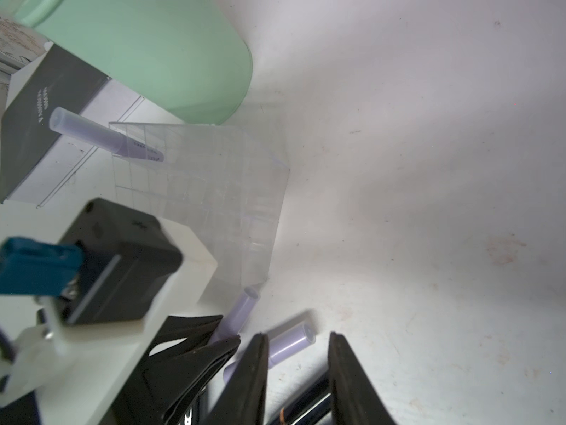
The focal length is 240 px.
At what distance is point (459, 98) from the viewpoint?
160 mm

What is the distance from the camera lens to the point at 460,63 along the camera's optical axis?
0.163 meters

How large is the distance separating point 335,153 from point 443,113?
0.080m

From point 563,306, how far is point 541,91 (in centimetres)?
12.1

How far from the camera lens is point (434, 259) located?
6.06 inches

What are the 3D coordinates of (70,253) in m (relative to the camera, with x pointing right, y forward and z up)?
(-0.068, 0.079, -0.012)

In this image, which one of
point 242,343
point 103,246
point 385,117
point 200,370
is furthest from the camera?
point 242,343

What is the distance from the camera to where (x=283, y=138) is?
21.8cm

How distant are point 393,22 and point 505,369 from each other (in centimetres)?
24.0

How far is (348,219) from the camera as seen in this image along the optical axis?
18.2 centimetres

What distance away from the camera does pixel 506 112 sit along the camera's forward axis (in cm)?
14.7

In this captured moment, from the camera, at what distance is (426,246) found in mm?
157

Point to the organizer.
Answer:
[209, 205]

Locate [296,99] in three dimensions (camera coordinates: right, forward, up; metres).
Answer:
(0.013, 0.218, 0.097)

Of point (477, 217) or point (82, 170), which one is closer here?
point (477, 217)

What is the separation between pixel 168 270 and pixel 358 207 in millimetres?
138

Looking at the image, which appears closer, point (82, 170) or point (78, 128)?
point (78, 128)

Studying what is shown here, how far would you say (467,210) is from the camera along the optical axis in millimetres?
150
